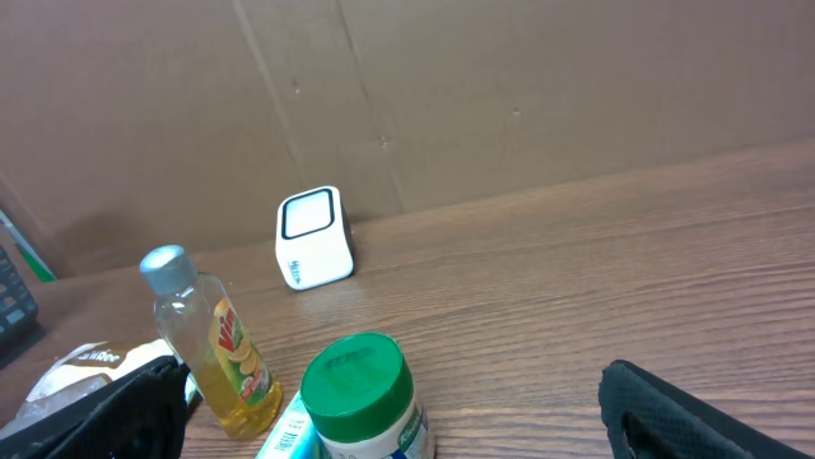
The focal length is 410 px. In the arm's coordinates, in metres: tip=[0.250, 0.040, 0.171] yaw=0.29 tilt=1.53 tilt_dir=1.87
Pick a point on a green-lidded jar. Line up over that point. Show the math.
Green-lidded jar: at (363, 390)
Where the gripper would land: below the image
Gap right in the image ≈ -0.054 m
Gap up in the image ≈ 0.100 m
Image right, in the arm's axes = (cos(yaw), sin(yaw)) = (cos(0.29), sin(0.29)) = (0.958, 0.286)
Image up, in the arm's axes = (-sin(yaw), cos(yaw)) = (-0.286, 0.958)
Move = gap right · image right + gap up · image up = -0.054 · (0.958, 0.286) + 0.100 · (-0.286, 0.958) = (-0.080, 0.080) m
Target = tip + move = (0.250, 0.040) + (-0.080, 0.080) = (0.170, 0.120) m
Length of the move = √((-0.080)² + 0.080²) = 0.113 m
Lined up before the move (within 0.02 m)? 0.113 ≥ 0.02, so no
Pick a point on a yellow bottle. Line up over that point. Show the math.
Yellow bottle: at (214, 344)
Where the gripper would land: below the image
Gap right in the image ≈ -0.175 m
Gap up in the image ≈ 0.165 m
Image right, in the arm's axes = (cos(yaw), sin(yaw)) = (cos(0.29), sin(0.29)) = (0.958, 0.286)
Image up, in the arm's axes = (-sin(yaw), cos(yaw)) = (-0.286, 0.958)
Move = gap right · image right + gap up · image up = -0.175 · (0.958, 0.286) + 0.165 · (-0.286, 0.958) = (-0.215, 0.108) m
Target = tip + move = (0.250, 0.040) + (-0.215, 0.108) = (0.035, 0.148) m
Length of the move = √((-0.215)² + 0.108²) = 0.241 m
Lined up before the move (within 0.02 m)? 0.241 ≥ 0.02, so no
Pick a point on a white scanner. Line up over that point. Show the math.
White scanner: at (312, 239)
Where the gripper would land: below the image
Gap right in the image ≈ -0.156 m
Gap up in the image ≈ 0.379 m
Image right, in the arm's axes = (cos(yaw), sin(yaw)) = (cos(0.29), sin(0.29)) = (0.958, 0.286)
Image up, in the arm's axes = (-sin(yaw), cos(yaw)) = (-0.286, 0.958)
Move = gap right · image right + gap up · image up = -0.156 · (0.958, 0.286) + 0.379 · (-0.286, 0.958) = (-0.258, 0.318) m
Target = tip + move = (0.250, 0.040) + (-0.258, 0.318) = (-0.008, 0.358) m
Length of the move = √((-0.258)² + 0.318²) = 0.409 m
Lined up before the move (within 0.02 m)? 0.409 ≥ 0.02, so no
